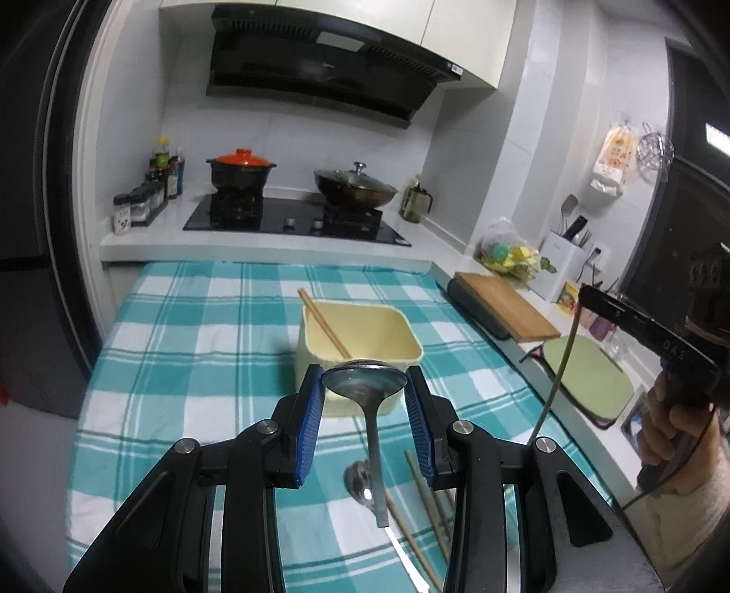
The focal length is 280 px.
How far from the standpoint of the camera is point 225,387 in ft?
1.233

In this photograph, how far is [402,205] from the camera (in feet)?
4.441

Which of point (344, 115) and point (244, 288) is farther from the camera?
point (344, 115)

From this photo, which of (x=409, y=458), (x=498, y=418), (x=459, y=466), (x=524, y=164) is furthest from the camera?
(x=524, y=164)

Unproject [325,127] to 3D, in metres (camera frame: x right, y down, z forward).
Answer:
(-0.162, -0.753, 1.045)

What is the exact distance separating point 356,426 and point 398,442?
0.068 meters

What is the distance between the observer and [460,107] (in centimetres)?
100.2

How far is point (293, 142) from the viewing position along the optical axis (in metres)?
1.042

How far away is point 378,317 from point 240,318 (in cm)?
27.2

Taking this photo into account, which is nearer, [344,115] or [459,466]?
[459,466]

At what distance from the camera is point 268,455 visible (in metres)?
0.071

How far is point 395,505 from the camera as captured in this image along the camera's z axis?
289mm

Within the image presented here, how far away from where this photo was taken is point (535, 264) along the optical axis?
0.882m

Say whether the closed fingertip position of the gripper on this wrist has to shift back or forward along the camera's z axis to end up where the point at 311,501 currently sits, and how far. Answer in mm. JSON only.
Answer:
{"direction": "forward", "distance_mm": 142}

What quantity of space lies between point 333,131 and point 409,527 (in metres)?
1.317

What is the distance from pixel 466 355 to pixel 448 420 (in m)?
0.559

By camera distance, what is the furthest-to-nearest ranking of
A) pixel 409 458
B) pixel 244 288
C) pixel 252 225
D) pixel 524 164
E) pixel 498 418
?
pixel 524 164
pixel 252 225
pixel 244 288
pixel 498 418
pixel 409 458

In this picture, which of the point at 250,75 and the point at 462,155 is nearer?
the point at 250,75

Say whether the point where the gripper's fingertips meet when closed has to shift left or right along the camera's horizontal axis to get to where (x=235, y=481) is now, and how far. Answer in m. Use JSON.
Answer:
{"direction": "left", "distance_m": 0.032}

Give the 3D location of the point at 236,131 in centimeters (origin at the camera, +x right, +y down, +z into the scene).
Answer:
(-52.2, -70.6, 92.2)

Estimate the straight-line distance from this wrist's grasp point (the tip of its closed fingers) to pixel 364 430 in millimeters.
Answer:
297

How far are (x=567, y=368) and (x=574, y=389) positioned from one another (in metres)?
0.073

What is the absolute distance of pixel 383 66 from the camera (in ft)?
2.556

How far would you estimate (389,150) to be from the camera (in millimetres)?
1193

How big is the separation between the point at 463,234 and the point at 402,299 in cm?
51.3

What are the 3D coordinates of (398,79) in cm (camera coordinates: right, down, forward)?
(13.8, -86.6, 83.9)

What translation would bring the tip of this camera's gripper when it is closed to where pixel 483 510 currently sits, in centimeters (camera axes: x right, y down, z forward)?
(2.8, 1.3, -8.3)
